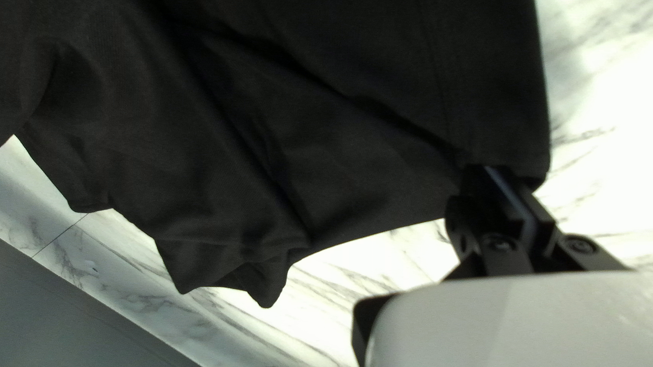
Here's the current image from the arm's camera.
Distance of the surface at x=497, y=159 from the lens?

0.166 meters

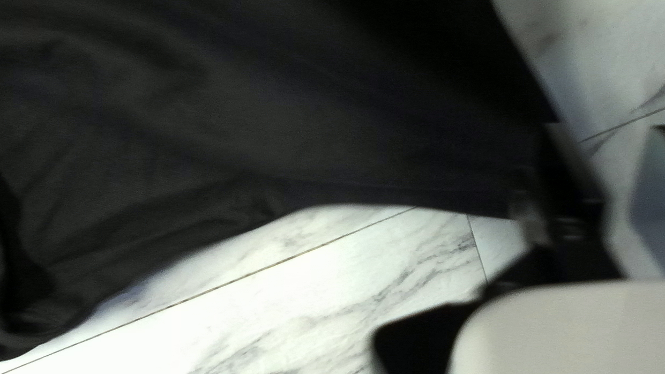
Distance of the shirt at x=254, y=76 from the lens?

0.231 meters

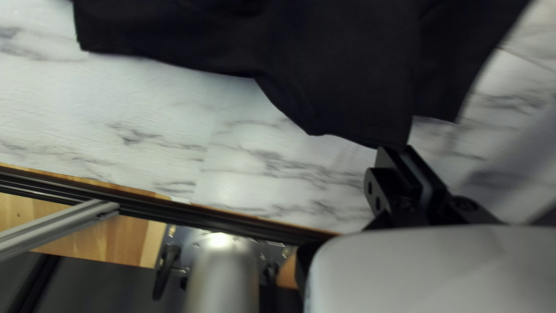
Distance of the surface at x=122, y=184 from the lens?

0.350 meters

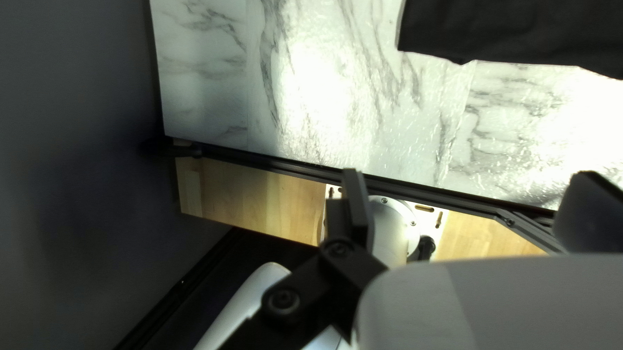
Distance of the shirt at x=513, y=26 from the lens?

0.380 meters

